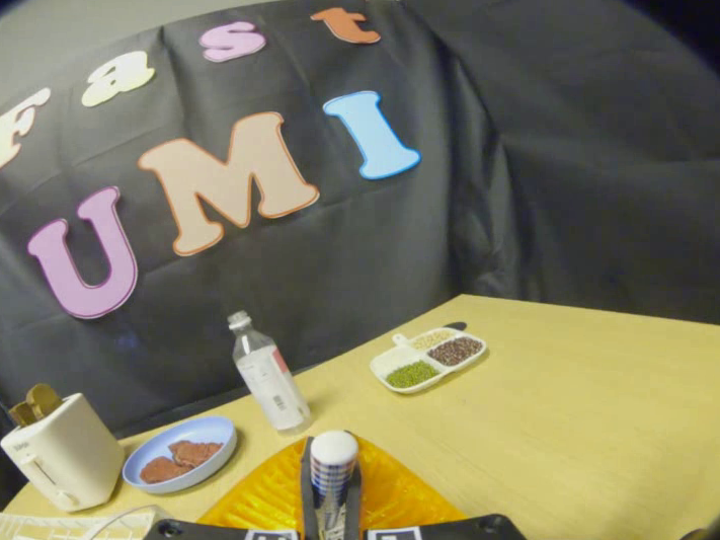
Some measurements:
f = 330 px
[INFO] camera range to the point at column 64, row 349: 546 millimeters
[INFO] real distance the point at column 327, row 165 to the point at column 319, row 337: 482 millimeters
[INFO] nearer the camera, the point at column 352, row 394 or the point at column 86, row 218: the point at column 352, row 394
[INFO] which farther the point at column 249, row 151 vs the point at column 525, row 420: the point at column 249, row 151
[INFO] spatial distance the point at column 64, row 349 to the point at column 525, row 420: 932 millimeters
